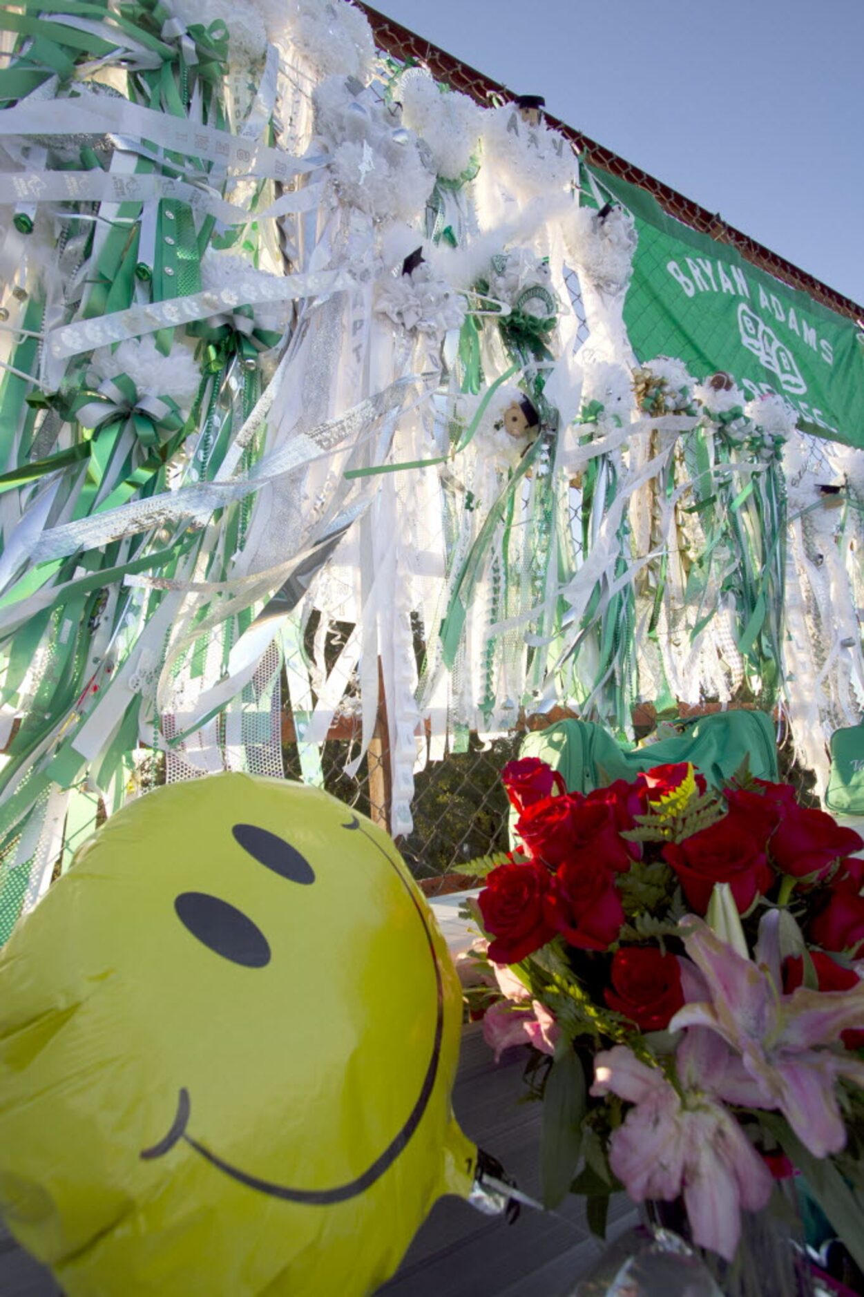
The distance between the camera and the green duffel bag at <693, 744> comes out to 1.9 meters.
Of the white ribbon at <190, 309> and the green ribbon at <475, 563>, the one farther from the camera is the green ribbon.
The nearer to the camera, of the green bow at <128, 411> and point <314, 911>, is point <314, 911>.
